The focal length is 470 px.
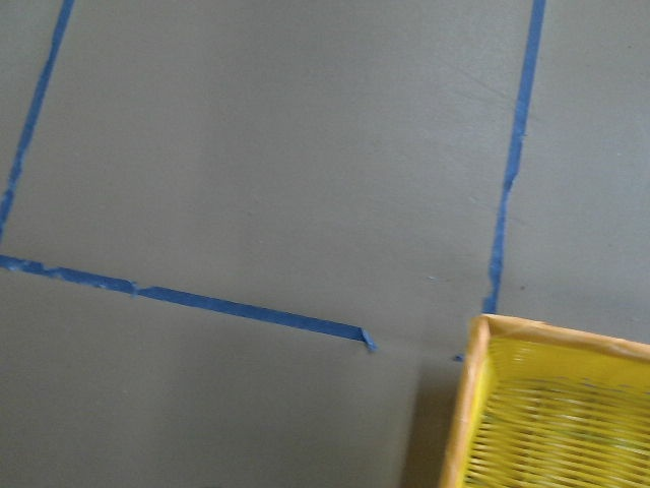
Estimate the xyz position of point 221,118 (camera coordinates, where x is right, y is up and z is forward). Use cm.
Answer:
(-8.7, 10.4, 39.3)

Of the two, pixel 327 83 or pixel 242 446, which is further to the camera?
pixel 327 83

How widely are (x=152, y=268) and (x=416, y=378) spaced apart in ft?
0.728

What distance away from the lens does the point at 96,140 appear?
0.396m

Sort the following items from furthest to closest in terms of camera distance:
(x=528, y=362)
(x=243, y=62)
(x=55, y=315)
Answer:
(x=243, y=62) > (x=55, y=315) > (x=528, y=362)

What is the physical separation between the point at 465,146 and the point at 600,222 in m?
0.118

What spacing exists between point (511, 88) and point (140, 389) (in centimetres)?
37.8

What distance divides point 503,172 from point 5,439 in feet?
1.437

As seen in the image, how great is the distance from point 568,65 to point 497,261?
17.5 cm

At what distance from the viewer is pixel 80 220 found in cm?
38.5

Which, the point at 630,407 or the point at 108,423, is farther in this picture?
the point at 108,423

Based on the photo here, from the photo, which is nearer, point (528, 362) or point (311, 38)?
point (528, 362)

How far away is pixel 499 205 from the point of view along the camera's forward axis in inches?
14.44

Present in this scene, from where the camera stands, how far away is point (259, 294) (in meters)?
0.366

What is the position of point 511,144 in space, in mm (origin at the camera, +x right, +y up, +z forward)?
(148, 78, 374)

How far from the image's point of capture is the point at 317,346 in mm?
357

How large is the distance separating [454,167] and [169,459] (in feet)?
1.025

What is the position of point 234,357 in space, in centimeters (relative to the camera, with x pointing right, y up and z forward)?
(-7.0, -8.8, 35.9)

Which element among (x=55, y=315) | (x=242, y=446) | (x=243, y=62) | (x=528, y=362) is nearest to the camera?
(x=528, y=362)

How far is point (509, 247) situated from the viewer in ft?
1.184

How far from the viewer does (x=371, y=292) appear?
36.1 cm

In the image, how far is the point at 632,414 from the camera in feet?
1.068

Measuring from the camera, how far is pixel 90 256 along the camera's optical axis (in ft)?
1.243
